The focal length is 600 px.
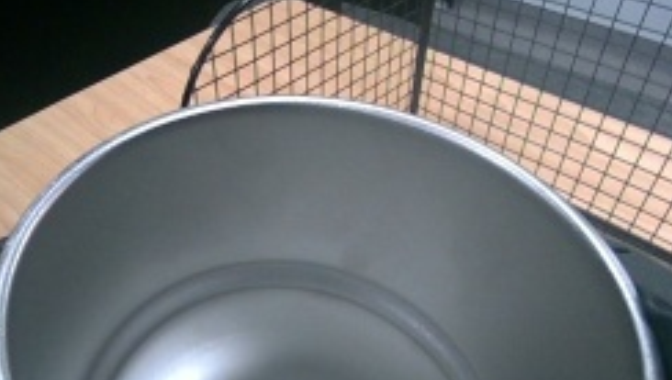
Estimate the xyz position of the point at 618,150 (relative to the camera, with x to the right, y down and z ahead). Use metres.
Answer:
(0.199, -0.028, 0.463)

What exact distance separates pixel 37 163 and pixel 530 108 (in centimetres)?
39.1

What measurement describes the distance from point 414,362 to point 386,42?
52.4cm

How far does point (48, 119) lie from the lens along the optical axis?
19.31 inches

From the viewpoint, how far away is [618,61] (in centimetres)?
162.7

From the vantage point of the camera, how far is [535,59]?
1.665 meters

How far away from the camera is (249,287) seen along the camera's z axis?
0.111 meters

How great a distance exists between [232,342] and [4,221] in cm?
35.6

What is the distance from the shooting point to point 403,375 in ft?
0.363

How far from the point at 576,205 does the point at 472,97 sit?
0.439 feet

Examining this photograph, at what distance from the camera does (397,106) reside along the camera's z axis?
0.508 m

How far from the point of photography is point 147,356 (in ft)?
0.322

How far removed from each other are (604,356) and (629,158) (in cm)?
41.5

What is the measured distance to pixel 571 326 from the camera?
0.282ft

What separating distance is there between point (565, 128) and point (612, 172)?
0.054 metres

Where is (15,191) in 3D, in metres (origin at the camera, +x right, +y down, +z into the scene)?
(-0.241, 0.000, 0.421)

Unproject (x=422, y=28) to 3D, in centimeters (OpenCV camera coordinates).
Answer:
(5.5, -10.6, 41.5)

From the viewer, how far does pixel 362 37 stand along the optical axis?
604 millimetres
